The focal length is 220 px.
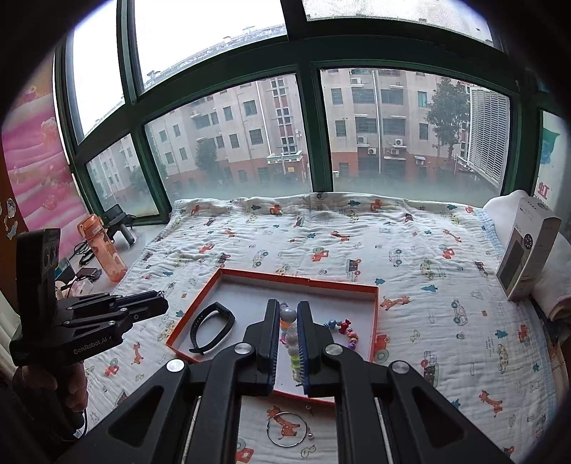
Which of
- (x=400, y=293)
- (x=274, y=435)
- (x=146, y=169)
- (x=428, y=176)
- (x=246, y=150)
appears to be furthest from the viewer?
(x=146, y=169)

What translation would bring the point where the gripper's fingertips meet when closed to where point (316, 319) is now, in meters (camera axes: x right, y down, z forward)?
(0.044, 0.076, 0.196)

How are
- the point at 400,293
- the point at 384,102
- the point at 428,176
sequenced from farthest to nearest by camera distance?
the point at 428,176
the point at 384,102
the point at 400,293

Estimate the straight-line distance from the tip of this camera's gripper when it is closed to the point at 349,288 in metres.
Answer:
0.234

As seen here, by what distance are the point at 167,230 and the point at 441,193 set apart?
0.842 m

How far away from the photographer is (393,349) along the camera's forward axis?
0.258 metres

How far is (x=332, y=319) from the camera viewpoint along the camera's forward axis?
303 millimetres

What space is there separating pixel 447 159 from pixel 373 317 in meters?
0.473

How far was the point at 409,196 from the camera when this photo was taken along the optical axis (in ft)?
1.747

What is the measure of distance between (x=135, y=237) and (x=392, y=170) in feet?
3.116

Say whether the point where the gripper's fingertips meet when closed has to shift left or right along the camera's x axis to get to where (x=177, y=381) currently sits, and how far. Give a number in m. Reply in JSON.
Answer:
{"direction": "left", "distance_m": 0.038}

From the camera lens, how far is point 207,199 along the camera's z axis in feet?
2.204

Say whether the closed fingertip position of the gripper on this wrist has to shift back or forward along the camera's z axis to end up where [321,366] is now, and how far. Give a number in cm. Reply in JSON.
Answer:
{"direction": "back", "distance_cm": 5.4}

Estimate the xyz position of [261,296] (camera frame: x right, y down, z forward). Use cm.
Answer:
(-4.4, 8.9, 38.3)

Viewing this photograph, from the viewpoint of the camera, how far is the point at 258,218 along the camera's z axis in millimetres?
606

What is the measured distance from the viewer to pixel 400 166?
0.495 meters

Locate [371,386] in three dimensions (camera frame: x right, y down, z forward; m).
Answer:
(0.030, 0.049, 0.062)

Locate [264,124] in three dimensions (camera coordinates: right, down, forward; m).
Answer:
(-0.058, -0.329, 0.523)

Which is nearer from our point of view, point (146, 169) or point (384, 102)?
point (384, 102)

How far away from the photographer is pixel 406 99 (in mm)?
383

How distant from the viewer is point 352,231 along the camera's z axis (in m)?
0.488

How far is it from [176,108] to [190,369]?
722mm

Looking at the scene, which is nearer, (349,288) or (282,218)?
(349,288)

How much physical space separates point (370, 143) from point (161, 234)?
2.192ft

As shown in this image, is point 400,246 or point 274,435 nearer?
point 274,435

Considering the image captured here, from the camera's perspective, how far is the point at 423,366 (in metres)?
0.222

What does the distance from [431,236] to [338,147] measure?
1.039 ft
